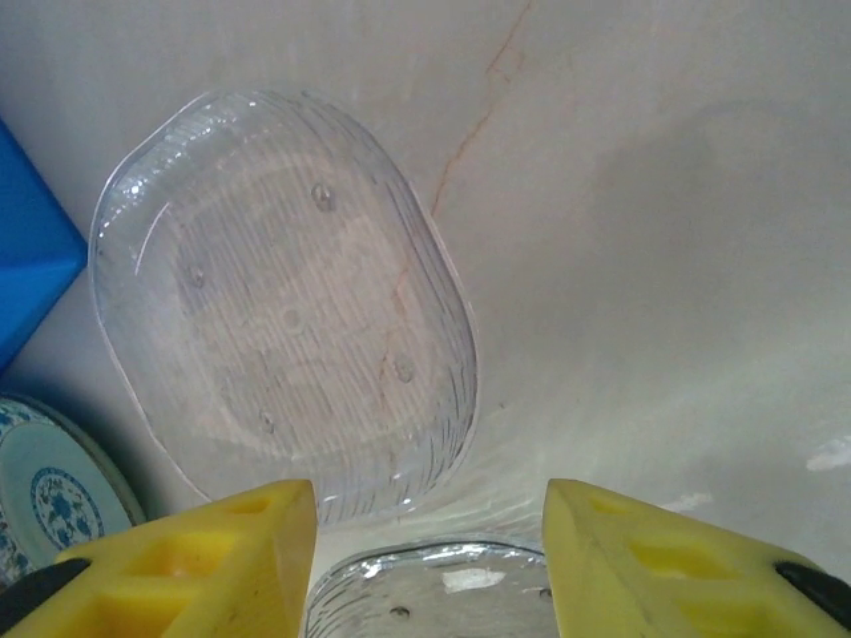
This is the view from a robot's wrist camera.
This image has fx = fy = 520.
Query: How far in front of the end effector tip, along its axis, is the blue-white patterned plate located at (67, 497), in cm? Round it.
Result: 13 cm forward.
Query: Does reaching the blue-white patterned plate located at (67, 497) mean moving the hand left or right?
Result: Left.
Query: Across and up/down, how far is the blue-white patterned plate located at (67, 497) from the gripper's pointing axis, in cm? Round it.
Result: 19 cm left and 13 cm down.
